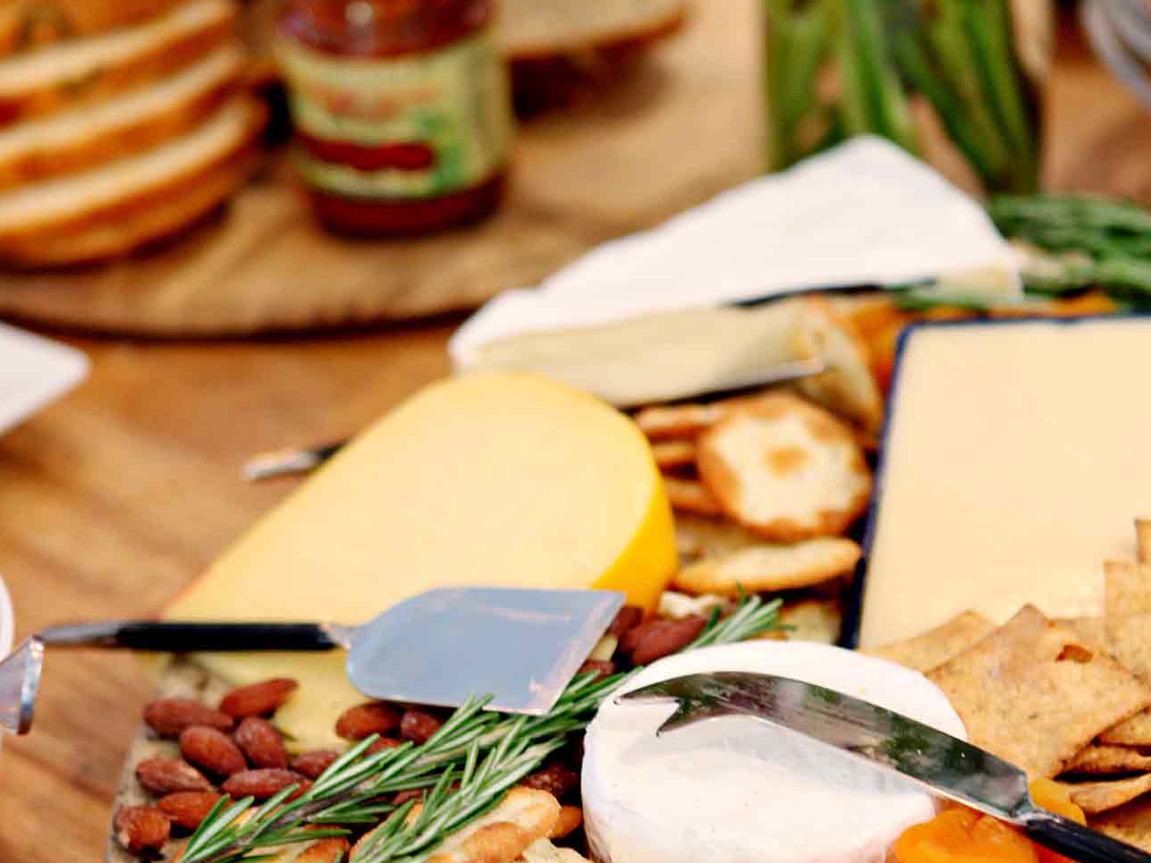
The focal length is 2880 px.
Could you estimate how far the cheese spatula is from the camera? Roughly 748 mm.
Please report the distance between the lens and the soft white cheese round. Roughly 673 mm.
